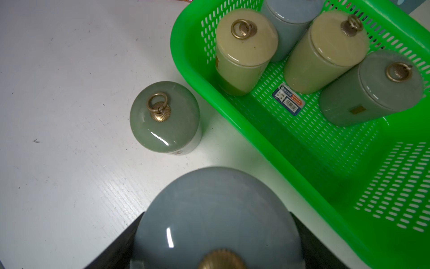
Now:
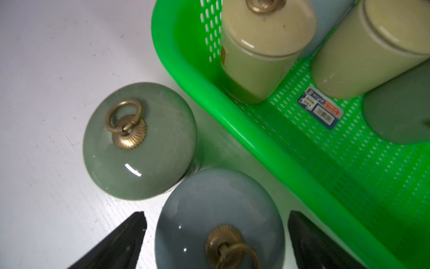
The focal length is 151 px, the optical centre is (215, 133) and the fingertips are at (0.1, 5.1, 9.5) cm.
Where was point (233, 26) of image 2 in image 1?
[223, 44]
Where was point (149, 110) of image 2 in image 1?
[171, 99]
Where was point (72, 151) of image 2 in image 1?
[104, 129]
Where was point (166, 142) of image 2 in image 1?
[182, 118]
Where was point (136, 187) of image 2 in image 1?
[164, 144]
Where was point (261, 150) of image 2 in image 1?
[244, 130]
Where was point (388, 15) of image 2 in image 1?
[323, 40]
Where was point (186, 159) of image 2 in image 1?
[193, 129]
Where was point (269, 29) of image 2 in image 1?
[245, 48]
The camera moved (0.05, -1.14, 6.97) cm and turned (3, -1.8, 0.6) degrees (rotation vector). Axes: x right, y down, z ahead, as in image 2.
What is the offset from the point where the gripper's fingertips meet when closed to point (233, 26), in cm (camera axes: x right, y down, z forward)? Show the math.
Same point in image 1: (223, 44)
Lens distortion: small, but non-square pixels can throw off triangulation
Estimated depth ≈ 11.7 cm
Right of the camera ≈ 1.4 cm
Down from the camera ≈ -7.7 cm
From the fingertips = (right, down, depth) − fingertips = (1.4, -7.7, 11.7) − (0.1, 5.1, 9.5) = (1.3, -12.8, 2.2) cm
Would closing now pinch that exact spot? no
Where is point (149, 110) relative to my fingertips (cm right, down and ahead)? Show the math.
Same point in image 1: (171, 99)
Lens distortion: small
With the camera's turn undone = (171, 99) rotated by (-3, 1.8, -0.6) degrees = (176, 108)
Disparity in x = 176 − 149 = 27 px
Pixels from centre = 176 − 215 = -39 px
Depth = (focal length × move right − pixels from centre × move ahead) ÷ disparity = (151 × 0.05 − (-39) × 6.97) ÷ 27 = (7.55 − (-271.83)) ÷ 27 = 279.38 ÷ 27 = 10.3 cm
Right of the camera = (x − centre x) × depth ÷ focal length = (149 − 215) × 10.3 ÷ 151 = -4.5 cm
Down from the camera = (y − centre y) × depth ÷ focal length = (110 − 133) × 10.3 ÷ 151 = -1.6 cm
From the fingertips = (right, down, depth) − fingertips = (-4.5, -1.6, 10.3) − (0.1, 5.1, 9.5) = (-4.6, -6.7, 0.8) cm
Would closing now pinch that exact spot? no
